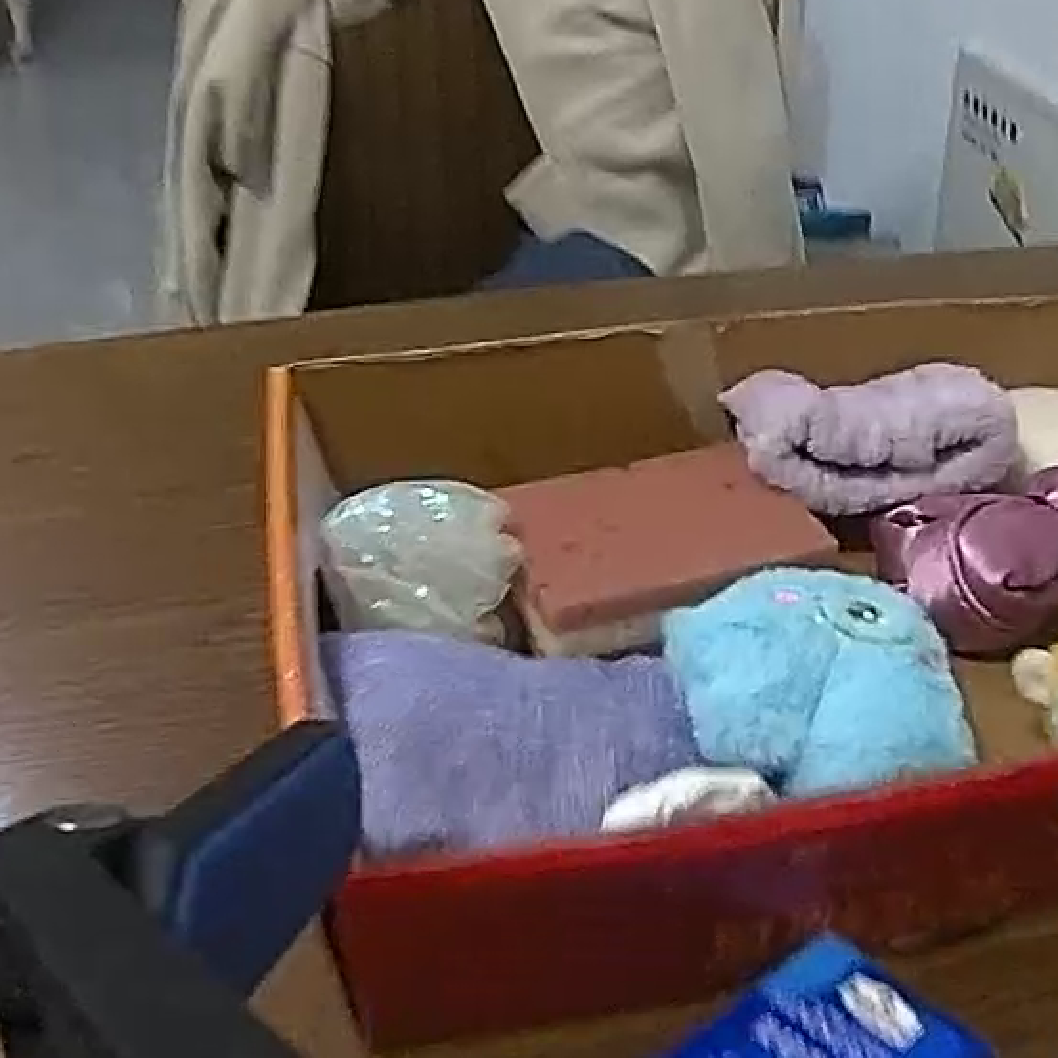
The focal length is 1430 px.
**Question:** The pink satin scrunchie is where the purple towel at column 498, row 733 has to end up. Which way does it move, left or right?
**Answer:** right

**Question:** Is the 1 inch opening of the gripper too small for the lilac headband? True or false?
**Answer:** true

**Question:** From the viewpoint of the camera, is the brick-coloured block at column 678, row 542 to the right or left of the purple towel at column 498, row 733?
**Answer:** right

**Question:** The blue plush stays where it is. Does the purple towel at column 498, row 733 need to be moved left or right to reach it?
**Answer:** right

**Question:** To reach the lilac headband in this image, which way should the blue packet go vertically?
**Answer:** up

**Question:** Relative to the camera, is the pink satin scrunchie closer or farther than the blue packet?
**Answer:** farther

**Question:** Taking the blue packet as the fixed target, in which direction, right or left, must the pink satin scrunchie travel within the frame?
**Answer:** left

